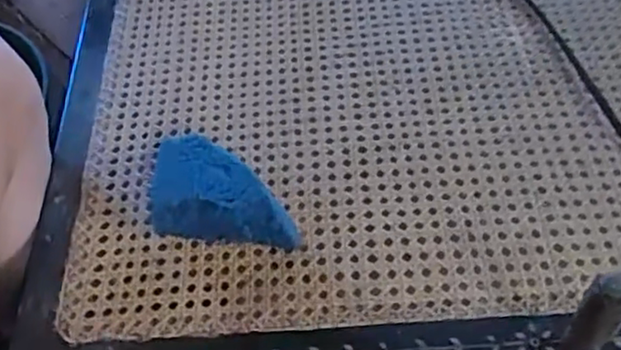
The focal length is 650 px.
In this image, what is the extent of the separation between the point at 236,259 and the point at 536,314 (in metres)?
0.225

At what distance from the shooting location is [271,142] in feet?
1.873

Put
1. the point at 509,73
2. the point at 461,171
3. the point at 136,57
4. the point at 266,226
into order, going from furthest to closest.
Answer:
the point at 136,57 > the point at 509,73 > the point at 461,171 > the point at 266,226

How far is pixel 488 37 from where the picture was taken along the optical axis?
0.621 metres

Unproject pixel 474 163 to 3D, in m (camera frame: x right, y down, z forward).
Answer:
(0.136, -0.009, 0.542)

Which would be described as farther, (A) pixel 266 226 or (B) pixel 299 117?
(B) pixel 299 117

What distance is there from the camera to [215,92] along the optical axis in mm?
618

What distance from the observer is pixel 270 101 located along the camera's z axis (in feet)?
1.980

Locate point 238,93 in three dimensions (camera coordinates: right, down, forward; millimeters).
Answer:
(-68, -76, 613)

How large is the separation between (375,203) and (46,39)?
91.1cm

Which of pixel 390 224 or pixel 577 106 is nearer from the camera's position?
pixel 390 224

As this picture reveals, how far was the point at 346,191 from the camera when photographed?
535 mm

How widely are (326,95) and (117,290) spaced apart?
249mm

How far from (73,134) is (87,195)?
0.072 meters

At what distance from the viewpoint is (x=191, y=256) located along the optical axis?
511 mm

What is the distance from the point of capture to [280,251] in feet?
1.662

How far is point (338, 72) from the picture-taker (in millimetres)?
614

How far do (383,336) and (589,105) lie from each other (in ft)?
0.917

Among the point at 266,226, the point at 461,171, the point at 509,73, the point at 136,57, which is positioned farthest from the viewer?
the point at 136,57

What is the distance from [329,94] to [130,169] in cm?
18.8

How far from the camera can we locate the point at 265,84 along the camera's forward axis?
0.617 m

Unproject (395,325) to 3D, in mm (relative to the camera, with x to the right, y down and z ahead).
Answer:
(61, 108, 470)
